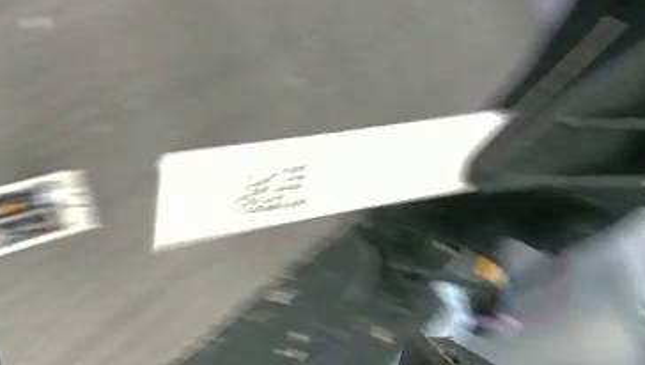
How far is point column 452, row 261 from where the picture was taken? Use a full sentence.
Point column 452, row 261 lies at roughly 59.5 centimetres from the camera.
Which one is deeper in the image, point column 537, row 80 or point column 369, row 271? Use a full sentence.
Measured from the camera, the farther of point column 369, row 271 and point column 537, row 80 is point column 369, row 271.
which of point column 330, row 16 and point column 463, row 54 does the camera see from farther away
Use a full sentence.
Of point column 330, row 16 and point column 463, row 54, the one with the larger depth is point column 463, row 54.
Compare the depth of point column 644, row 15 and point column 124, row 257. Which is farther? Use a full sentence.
Comparing point column 644, row 15 with point column 124, row 257, the object at greater depth is point column 124, row 257.
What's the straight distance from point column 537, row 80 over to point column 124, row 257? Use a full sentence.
The estimated distance from point column 124, row 257 to point column 537, row 80 is 22.7 centimetres.
